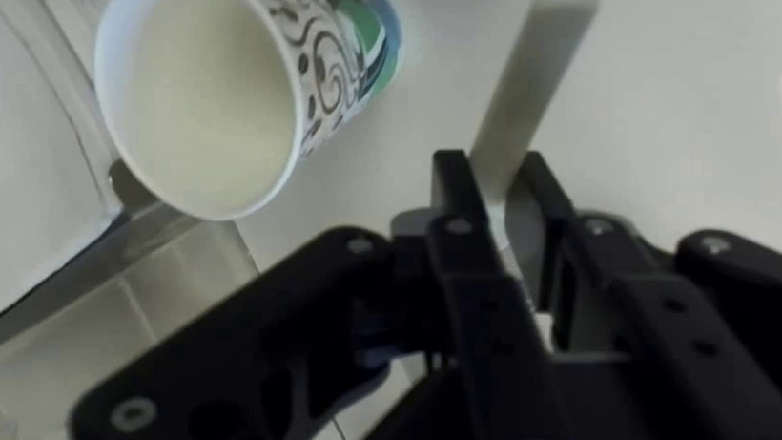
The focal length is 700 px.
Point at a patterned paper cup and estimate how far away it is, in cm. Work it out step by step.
Location: (244, 58)
Opposite edges: (95, 80), (365, 103)
Size in pixels = sqrt((365 - 95)^2 + (103 - 80)^2) = 271 px
True size: about 9.9 cm
Depth = focal length * true size / size in pixels = 700 * 9.9 / 271 = 25.6 cm
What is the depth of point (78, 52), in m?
0.285
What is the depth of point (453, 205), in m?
0.140
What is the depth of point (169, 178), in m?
0.251
